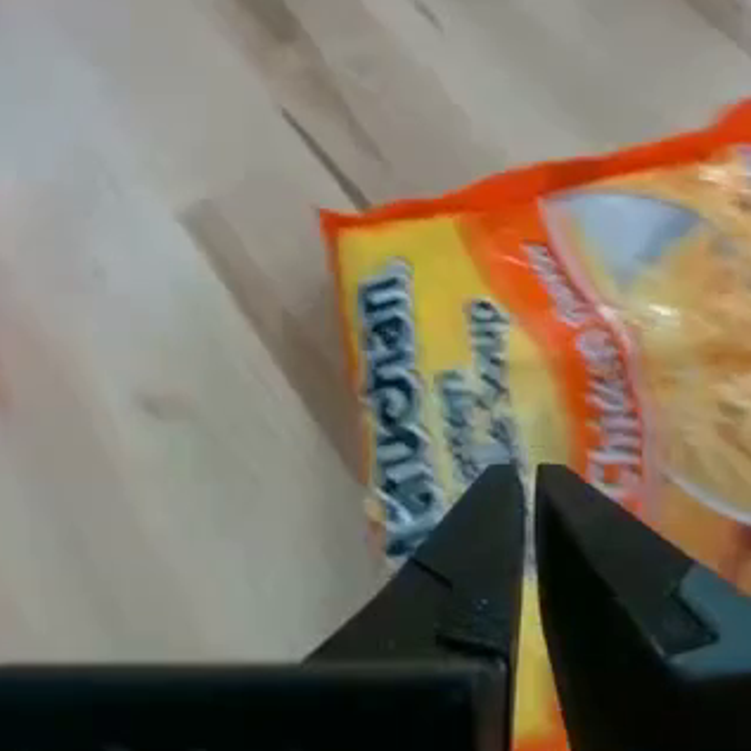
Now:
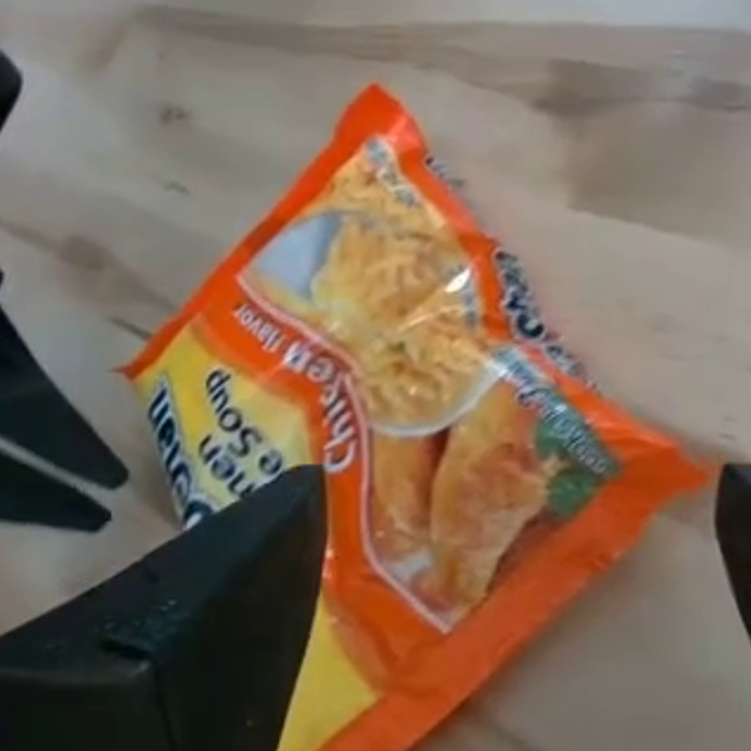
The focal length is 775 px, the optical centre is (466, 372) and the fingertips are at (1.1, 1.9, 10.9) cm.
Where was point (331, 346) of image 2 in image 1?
[637, 356]
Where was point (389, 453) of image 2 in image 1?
[683, 513]
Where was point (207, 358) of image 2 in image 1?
[472, 278]
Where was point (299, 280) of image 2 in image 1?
[619, 261]
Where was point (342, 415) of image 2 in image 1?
[624, 435]
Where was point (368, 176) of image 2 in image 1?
[740, 198]
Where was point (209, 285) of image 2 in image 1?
[489, 187]
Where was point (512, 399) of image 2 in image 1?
out of view
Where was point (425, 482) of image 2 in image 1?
[731, 569]
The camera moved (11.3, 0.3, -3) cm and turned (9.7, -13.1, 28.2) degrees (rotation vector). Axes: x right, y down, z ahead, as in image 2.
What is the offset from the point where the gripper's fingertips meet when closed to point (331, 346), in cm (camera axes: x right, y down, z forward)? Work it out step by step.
In image 1: (637, 356)
Lens distortion: small
Without the rotation = (637, 356) rotated by (-9.7, 13.1, -28.2) degrees = (832, 356)
Disparity in x = 832 - 331 = 501 px
Pixels from centre = 832 - 466 = 366 px
Depth = (focal length × move right - pixels from centre × move ahead) / disparity = (775 × 11.3 - 366 × (-3)) / 501 = (8757.5 - (-1098)) / 501 = 9855.5 / 501 = 19.7 cm
Right of the camera = (x - centre x) × depth / focal length = (331 - 466) × 19.7 / 775 = -3.4 cm
Down from the camera = (y - centre y) × depth / focal length = (346 - 372) × 19.7 / 775 = -0.7 cm
Offset = (right, down, depth) - fingertips = (-3.4, -0.7, 19.7) - (1.1, 1.9, 10.9) = (-4.5, -2.6, 8.8) cm
Would closing now pinch that exact spot? no
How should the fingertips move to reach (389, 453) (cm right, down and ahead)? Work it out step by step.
In image 1: (683, 513)
Lens distortion: small
Without the rotation = (683, 513) rotated by (-9.7, 13.1, -28.2) degrees = (980, 485)
Disparity in x = 980 - 389 = 591 px
Pixels from centre = 980 - 466 = 514 px
Depth = (focal length × move right - pixels from centre × move ahead) / disparity = (775 × 11.3 - 514 × (-3)) / 591 = (8757.5 - (-1542)) / 591 = 10299.5 / 591 = 17.4 cm
Right of the camera = (x - centre x) × depth / focal length = (389 - 466) × 17.4 / 775 = -1.7 cm
Down from the camera = (y - centre y) × depth / focal length = (453 - 372) × 17.4 / 775 = 1.8 cm
Offset = (right, down, depth) - fingertips = (-1.7, 1.8, 17.4) - (1.1, 1.9, 10.9) = (-2.8, -0.1, 6.5) cm
Would closing now pinch that exact spot? no
